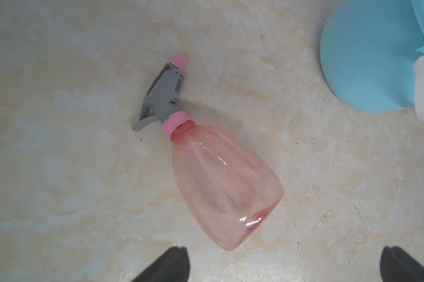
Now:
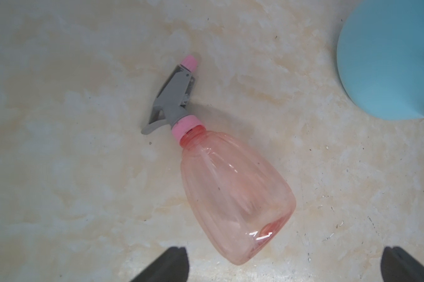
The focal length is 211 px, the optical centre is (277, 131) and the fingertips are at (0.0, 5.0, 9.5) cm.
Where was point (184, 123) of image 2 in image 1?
[174, 118]
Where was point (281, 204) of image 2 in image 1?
[270, 195]
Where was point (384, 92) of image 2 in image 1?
[363, 85]
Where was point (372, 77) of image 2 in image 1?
[352, 72]
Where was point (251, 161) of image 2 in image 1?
[241, 153]
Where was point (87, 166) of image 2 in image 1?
[79, 162]
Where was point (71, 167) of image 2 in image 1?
[62, 163]
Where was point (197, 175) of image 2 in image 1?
[189, 169]
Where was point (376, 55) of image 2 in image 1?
[354, 51]
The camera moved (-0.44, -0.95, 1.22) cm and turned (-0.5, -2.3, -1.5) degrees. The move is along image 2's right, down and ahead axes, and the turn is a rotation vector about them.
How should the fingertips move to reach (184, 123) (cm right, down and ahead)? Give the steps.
Same point in image 1: (174, 118)
Lens distortion: small
Without the rotation = (174, 118) rotated by (0.5, 2.3, 1.5) degrees = (185, 114)
Shift in y = 114 - 123 = -9 px, too small to triangulate
Depth by eye ~ 20.9 cm
Right of the camera = (x - centre x) * depth / focal length = (184 - 277) * 20.9 / 211 = -9.2 cm
Down from the camera = (y - centre y) * depth / focal length = (123 - 131) * 20.9 / 211 = -0.8 cm
From the fingertips = (right, down, depth) - fingertips = (-9.2, -0.8, 20.9) - (0.0, 5.0, 9.5) = (-9.2, -5.8, 11.4) cm
Would closing now pinch that exact spot? no
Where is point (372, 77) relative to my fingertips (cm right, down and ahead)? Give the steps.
Same point in image 1: (352, 72)
Lens distortion: small
Without the rotation = (352, 72) rotated by (0.5, 2.3, 1.5) degrees = (363, 71)
Shift in x = 363 - 372 = -9 px, too small to triangulate
Depth by eye ~ 24.1 cm
Right of the camera ~ 10.9 cm
Down from the camera ~ -5.8 cm
From the fingertips = (right, down, depth) - fingertips = (10.9, -5.8, 24.1) - (0.0, 5.0, 9.5) = (10.9, -10.8, 14.6) cm
Would closing now pinch that exact spot? no
